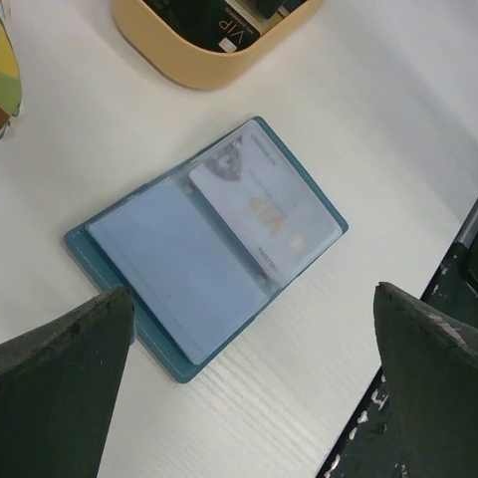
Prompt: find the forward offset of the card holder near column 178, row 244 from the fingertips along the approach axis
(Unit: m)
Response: 0.075 meters

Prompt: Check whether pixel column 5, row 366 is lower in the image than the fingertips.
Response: yep

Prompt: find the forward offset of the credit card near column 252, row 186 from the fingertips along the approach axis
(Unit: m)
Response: 0.117 meters

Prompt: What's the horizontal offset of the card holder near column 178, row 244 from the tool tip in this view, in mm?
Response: left: 43 millimeters

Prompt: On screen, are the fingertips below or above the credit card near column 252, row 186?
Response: below

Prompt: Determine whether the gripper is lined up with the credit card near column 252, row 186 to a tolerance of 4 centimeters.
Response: nope

